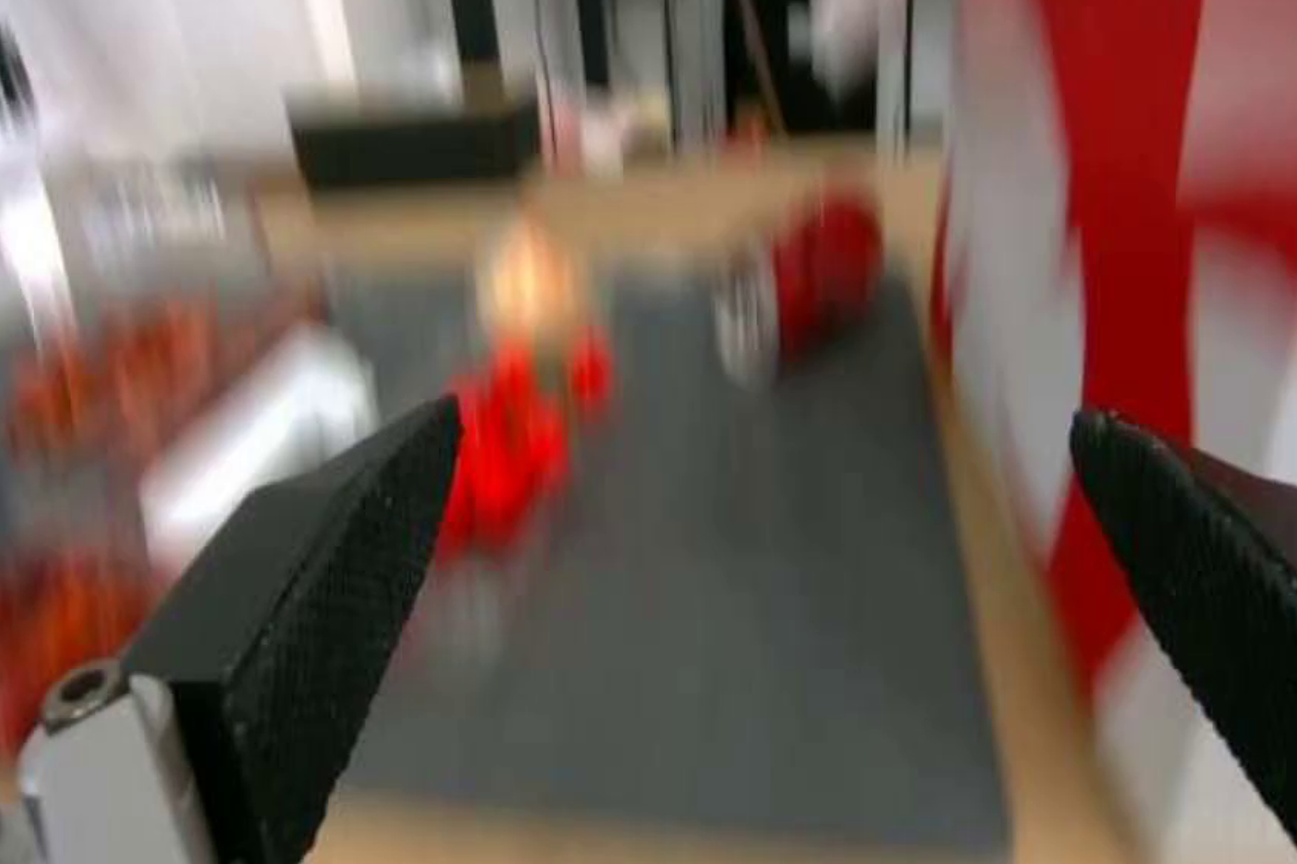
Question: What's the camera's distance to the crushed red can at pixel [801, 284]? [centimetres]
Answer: 45.0 centimetres

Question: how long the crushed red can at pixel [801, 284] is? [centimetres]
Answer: 13.2 centimetres

